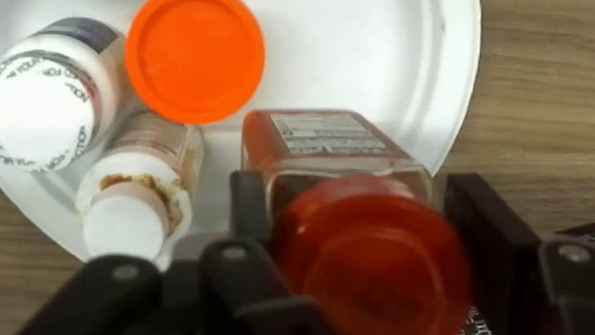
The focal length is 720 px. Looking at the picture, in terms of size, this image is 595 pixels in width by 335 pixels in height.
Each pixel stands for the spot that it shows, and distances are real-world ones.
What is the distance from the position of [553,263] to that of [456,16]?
0.178m

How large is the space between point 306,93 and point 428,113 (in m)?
0.053

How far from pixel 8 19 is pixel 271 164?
16.9cm

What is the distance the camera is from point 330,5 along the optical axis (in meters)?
0.303

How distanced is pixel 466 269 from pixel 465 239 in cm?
1.2

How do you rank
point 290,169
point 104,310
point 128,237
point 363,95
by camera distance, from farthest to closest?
point 363,95 > point 128,237 > point 290,169 > point 104,310

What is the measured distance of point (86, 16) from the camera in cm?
29.6

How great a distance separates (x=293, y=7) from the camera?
0.992 feet

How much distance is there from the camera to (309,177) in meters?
0.168

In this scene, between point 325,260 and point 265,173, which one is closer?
point 325,260

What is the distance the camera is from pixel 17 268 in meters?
0.337

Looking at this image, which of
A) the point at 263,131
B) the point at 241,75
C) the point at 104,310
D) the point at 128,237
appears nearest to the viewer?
the point at 104,310

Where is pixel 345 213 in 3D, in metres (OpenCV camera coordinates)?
(0.010, 0.009, 0.148)

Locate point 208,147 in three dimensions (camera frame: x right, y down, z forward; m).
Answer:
(-0.041, -0.009, 0.321)

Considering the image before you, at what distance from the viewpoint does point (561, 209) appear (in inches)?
13.48

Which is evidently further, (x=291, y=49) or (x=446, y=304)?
(x=291, y=49)

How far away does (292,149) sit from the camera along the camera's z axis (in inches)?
7.20

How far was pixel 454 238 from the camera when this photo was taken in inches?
5.99

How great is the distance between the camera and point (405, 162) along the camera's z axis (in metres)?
0.179

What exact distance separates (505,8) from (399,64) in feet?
0.167

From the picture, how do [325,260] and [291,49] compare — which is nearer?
[325,260]

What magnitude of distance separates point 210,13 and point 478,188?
0.128m

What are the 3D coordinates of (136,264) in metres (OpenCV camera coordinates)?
(-0.027, 0.016, 0.118)
